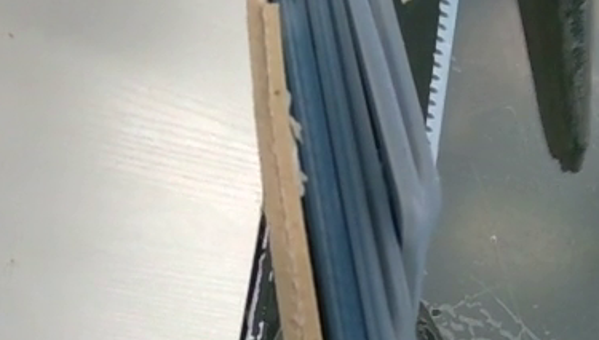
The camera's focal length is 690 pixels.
**Compare the depth of the surface at <55, 23> and the surface at <451, 120>. Which is farther? Reply in plain English.**
For the surface at <55, 23> versus the surface at <451, 120>, the deeper object is the surface at <451, 120>.

**How far does the surface at <0, 162> sit from the surface at <15, 227>? Reply in plain English.**
The surface at <0, 162> lies at a distance from the surface at <15, 227> of about 3.9 cm.

**Seen from the camera, which is farther off, the surface at <128, 222> or the surface at <353, 112>? Reply in plain English.**
Of the pair the surface at <128, 222> and the surface at <353, 112>, the one farther out is the surface at <128, 222>.

**what is distance of the surface at <0, 162> to the camera
Reply in plain English.**
From where the picture was taken, the surface at <0, 162> is about 41.9 cm away.

